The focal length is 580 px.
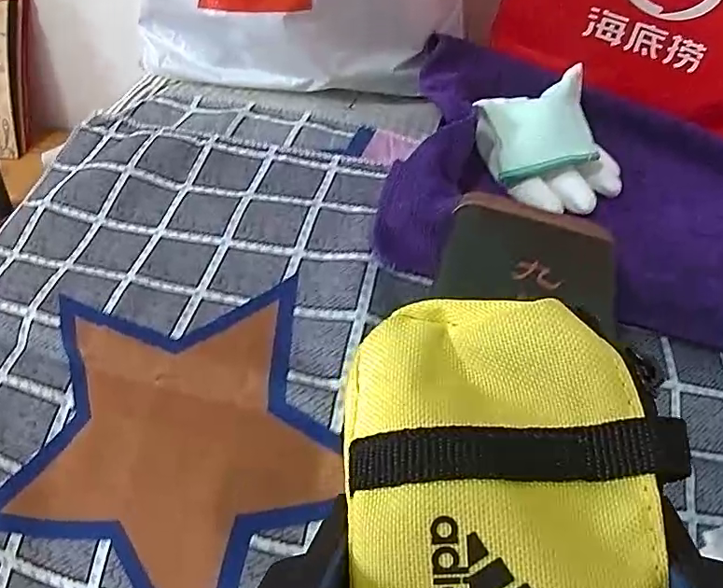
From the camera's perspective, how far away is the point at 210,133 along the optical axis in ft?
1.229

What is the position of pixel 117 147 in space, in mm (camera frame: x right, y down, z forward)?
(-171, -101, 360)

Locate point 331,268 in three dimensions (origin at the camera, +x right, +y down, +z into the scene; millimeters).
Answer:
(-16, -14, 306)

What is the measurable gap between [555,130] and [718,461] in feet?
0.741

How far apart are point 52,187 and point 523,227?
0.963ft

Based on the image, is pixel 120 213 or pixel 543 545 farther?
pixel 120 213

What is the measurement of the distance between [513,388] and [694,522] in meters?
0.195

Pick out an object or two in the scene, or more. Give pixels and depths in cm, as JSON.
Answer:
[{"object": "yellow pouch", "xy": [507, 554], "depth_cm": 8.4}]

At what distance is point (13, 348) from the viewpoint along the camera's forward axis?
0.845ft

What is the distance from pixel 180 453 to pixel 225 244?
127mm

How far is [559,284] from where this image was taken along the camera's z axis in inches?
9.06

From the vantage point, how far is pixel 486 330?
109 millimetres

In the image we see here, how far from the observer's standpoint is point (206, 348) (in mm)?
269

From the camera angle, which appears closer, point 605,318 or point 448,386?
point 448,386

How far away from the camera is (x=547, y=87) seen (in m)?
0.414

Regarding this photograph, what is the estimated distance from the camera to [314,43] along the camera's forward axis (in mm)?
369

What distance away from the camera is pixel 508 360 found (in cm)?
10.5

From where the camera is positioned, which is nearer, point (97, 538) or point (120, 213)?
point (97, 538)
